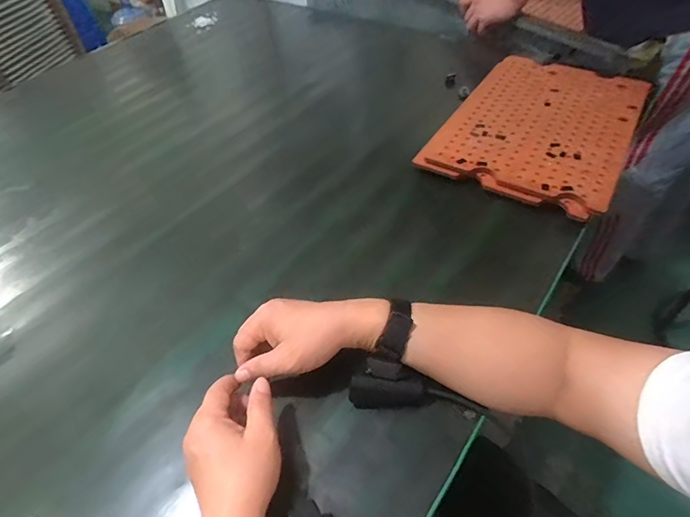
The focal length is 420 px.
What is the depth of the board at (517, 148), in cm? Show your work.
Endpoints: (429, 139), (611, 199)
Real size ~ 30.0 cm
Apparent size = sqrt((611 - 429)**2 + (199 - 139)**2) = 192 px
Distance = focal length * real size / apparent size = 420 * 30.0 / 192 = 65.6 cm
